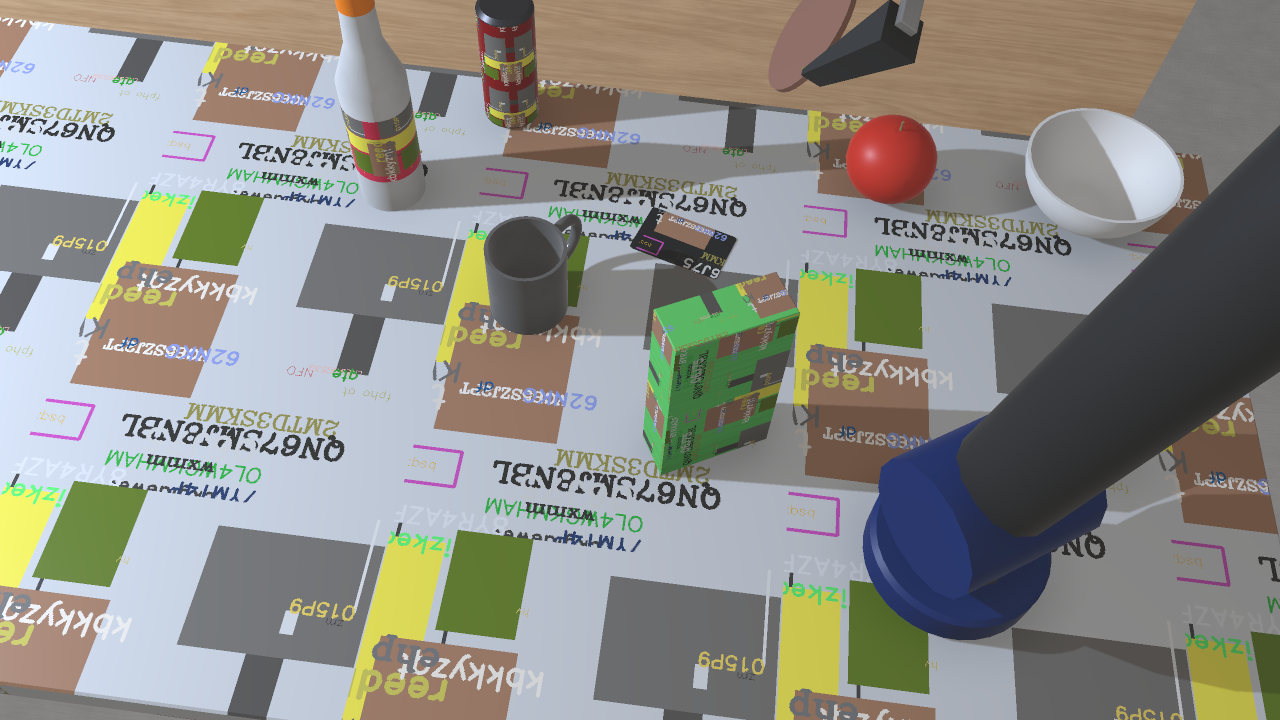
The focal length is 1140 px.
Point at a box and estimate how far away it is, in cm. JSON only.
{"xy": [716, 370], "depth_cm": 81.5}
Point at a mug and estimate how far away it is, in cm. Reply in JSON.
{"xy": [530, 258], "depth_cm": 100.9}
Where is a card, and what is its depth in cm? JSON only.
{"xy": [683, 243], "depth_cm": 105.4}
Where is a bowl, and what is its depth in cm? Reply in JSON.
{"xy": [1101, 173], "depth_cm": 111.2}
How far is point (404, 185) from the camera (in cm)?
104.0
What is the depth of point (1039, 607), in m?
0.874
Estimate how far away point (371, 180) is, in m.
1.029
